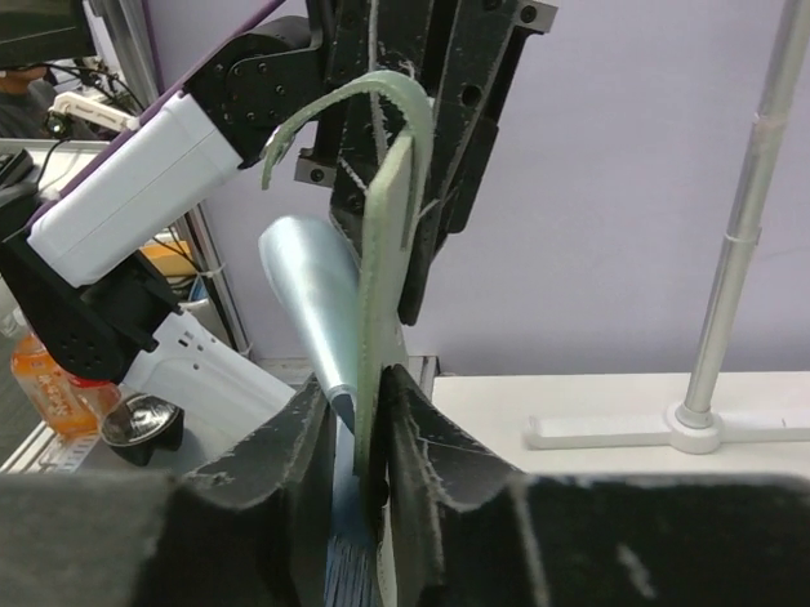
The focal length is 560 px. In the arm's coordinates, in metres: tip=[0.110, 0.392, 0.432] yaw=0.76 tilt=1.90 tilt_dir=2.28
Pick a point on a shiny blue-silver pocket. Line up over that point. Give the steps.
Shiny blue-silver pocket: at (317, 297)
Going straight down, the gripper lands at: (358, 373)
Gap right in the image ~ -0.008 m
Gap up in the image ~ 0.009 m
Image right, in the arm's axes = (cos(yaw), sin(yaw)) = (cos(0.76), sin(0.76)) = (0.725, 0.689)
Image up, in the arm's axes = (-sin(yaw), cos(yaw)) = (-0.689, 0.725)
Move = gap right * image right + gap up * image up = -0.008 * (0.725, 0.689) + 0.009 * (-0.689, 0.725) = (-0.012, 0.001) m
Goal = tip + move = (0.110, 0.392) + (-0.012, 0.001) = (0.098, 0.393) m
Length of the move = sqrt((-0.012)**2 + 0.001**2) = 0.012 m
Lined up before moving (within 0.02 m)? 0.012 < 0.02, so yes
